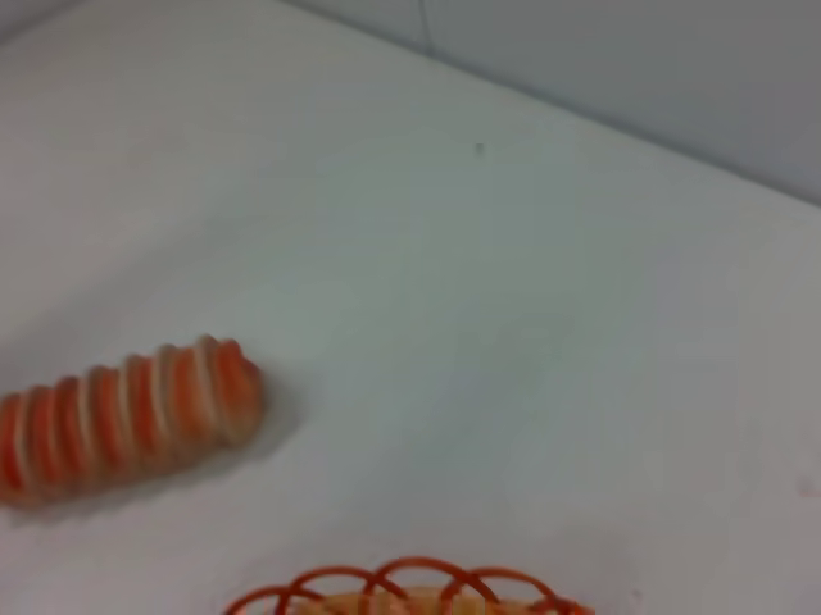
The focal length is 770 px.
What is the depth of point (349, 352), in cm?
42.1
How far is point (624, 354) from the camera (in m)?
0.378
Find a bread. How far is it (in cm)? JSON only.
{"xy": [121, 418], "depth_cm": 35.8}
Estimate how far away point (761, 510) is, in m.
0.323
